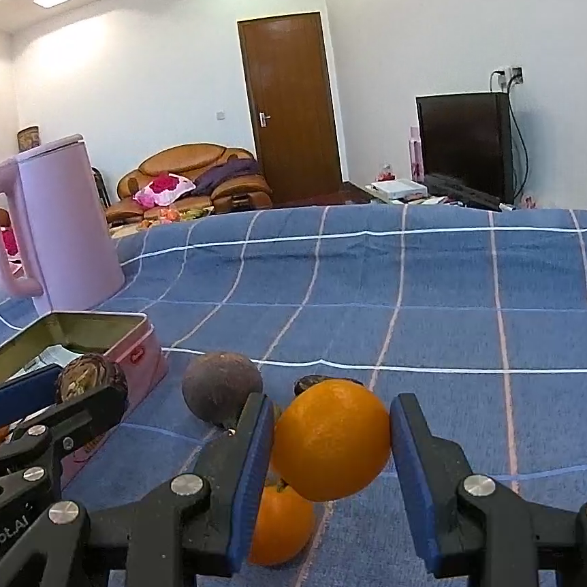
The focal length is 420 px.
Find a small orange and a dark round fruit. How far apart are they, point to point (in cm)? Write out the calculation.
Small orange: at (332, 438), depth ≈ 11.1 cm
Dark round fruit: at (219, 382), depth ≈ 23.3 cm
Difference in the image plane ≈ 6.5 cm
Depth difference = 23.3 - 11.1 = 12.2 cm
Total distance = √(difference in the image plane² + depth difference²) = √(6.5² + 12.2²) = 13.8 cm
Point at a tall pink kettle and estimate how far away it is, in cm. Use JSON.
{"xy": [64, 244], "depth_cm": 42.9}
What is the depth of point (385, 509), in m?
0.180
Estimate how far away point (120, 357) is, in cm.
26.5
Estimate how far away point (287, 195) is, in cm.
437.9
